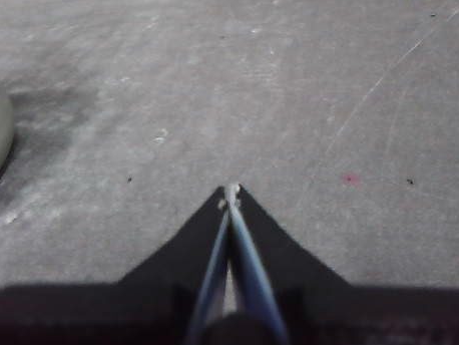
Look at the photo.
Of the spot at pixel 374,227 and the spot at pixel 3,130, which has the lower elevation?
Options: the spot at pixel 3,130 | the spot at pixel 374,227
the spot at pixel 374,227
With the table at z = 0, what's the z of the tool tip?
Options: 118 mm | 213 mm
118 mm
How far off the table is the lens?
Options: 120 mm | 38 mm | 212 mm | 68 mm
212 mm
